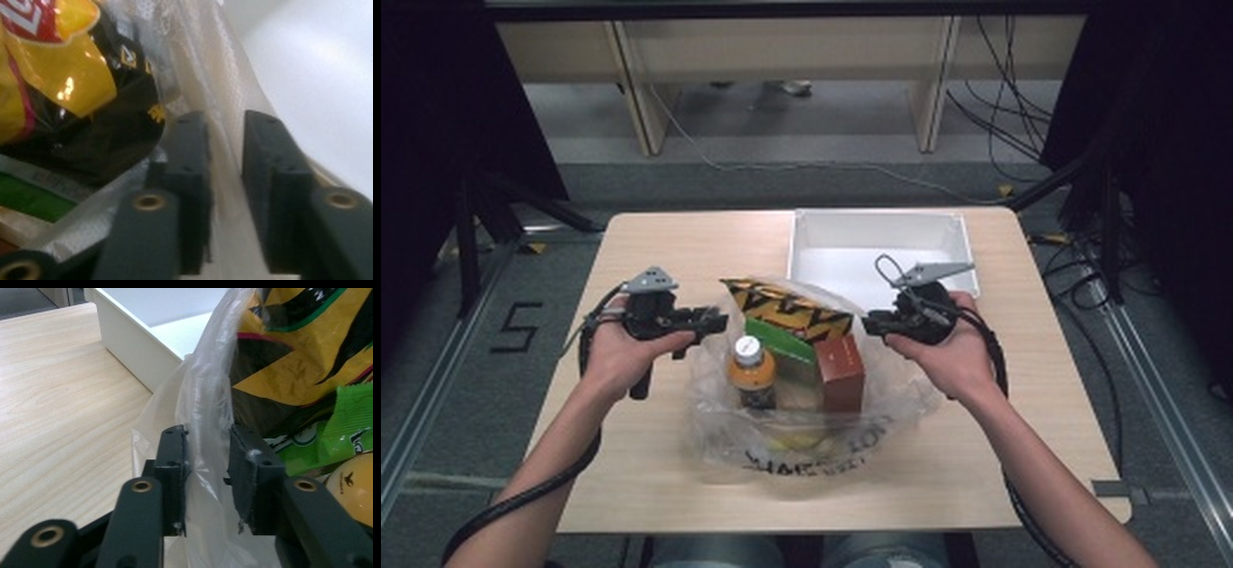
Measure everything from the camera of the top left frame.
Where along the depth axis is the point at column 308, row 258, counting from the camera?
The estimated depth of the point at column 308, row 258 from the camera is 0.074m.
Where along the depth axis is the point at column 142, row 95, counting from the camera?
The estimated depth of the point at column 142, row 95 from the camera is 0.095m.
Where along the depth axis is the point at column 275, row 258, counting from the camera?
The estimated depth of the point at column 275, row 258 from the camera is 0.082m.
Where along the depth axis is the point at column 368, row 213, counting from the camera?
The estimated depth of the point at column 368, row 213 from the camera is 0.066m.
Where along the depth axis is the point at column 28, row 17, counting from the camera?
The estimated depth of the point at column 28, row 17 from the camera is 0.094m.
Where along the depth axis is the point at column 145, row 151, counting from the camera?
The estimated depth of the point at column 145, row 151 from the camera is 0.111m.
